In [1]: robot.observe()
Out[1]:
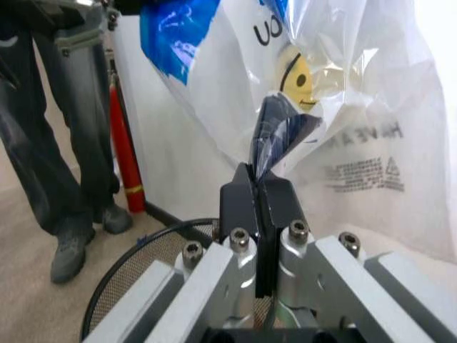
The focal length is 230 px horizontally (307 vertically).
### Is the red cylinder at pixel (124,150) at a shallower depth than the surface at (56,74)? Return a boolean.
false

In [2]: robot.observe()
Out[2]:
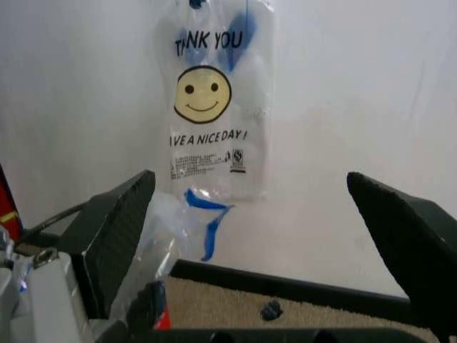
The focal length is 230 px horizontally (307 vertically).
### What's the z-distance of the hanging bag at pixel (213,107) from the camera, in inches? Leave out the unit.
19.3

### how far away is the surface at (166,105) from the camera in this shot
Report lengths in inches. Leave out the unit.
21.7

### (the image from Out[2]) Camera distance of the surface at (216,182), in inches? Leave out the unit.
21.3

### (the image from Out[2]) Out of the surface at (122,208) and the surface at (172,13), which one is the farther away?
surface at (172,13)

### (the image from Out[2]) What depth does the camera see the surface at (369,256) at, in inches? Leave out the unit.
20.6

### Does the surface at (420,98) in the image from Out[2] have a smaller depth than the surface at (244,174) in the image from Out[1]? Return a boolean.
false

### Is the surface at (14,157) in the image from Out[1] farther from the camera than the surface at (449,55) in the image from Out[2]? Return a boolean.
true

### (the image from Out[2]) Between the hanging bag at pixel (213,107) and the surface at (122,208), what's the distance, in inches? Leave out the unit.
16.4

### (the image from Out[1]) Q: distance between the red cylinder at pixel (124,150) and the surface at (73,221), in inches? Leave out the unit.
11.1

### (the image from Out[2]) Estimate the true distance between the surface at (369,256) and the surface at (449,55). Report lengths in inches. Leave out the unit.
12.8

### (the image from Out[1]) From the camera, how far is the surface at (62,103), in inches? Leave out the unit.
30.2

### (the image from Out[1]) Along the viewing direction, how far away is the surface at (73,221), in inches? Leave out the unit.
33.4

